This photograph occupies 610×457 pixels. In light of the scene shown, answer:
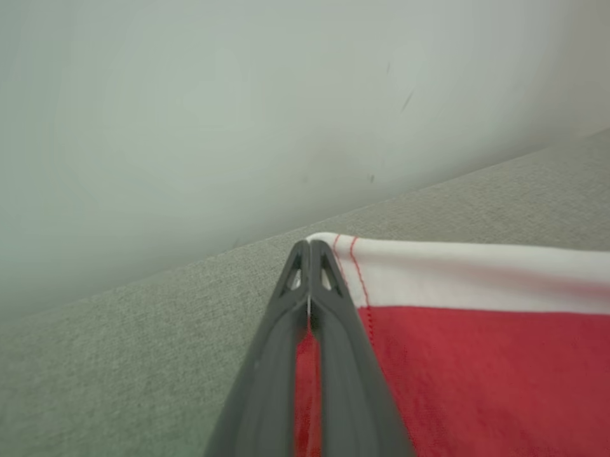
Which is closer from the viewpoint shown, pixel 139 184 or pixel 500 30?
pixel 139 184

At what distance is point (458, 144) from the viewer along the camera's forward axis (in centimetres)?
39.0

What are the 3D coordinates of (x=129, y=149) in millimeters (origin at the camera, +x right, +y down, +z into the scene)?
(-129, -58, 223)

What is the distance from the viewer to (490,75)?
0.342 meters

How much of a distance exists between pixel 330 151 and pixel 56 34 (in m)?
0.223

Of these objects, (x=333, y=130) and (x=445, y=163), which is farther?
(x=445, y=163)

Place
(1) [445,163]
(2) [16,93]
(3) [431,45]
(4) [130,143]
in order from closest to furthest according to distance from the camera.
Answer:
(2) [16,93], (4) [130,143], (3) [431,45], (1) [445,163]

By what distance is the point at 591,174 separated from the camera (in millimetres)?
241

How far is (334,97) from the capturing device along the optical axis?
0.275 meters

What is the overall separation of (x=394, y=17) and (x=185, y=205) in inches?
9.52

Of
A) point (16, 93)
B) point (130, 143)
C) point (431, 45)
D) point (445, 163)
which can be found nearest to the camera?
point (16, 93)

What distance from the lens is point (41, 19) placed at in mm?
159

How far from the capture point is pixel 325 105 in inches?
10.83

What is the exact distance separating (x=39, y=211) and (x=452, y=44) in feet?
1.271

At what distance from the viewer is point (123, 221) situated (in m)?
0.254

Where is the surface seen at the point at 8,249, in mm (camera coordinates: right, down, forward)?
(-225, 16, 224)

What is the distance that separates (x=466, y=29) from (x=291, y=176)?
0.742 feet

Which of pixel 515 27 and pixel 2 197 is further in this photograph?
pixel 515 27

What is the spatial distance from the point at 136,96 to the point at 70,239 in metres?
0.128

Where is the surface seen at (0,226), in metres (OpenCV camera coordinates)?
(-0.220, -0.001, 0.212)

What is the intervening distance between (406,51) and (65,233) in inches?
13.02

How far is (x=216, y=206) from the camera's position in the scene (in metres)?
0.287

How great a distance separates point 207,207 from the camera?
0.931 feet
